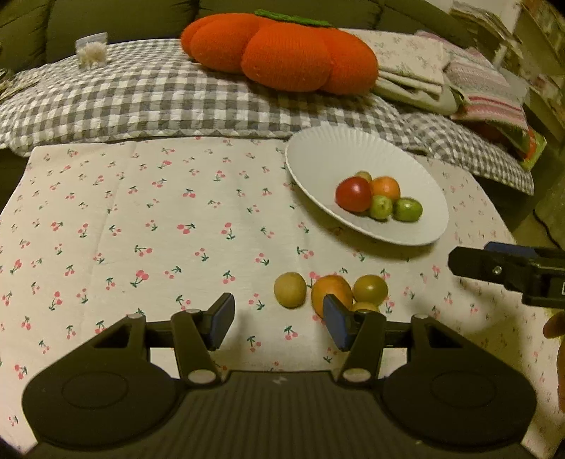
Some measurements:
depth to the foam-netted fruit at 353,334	No foam-netted fruit visible
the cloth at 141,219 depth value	237 mm
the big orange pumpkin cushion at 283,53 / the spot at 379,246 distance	278 mm
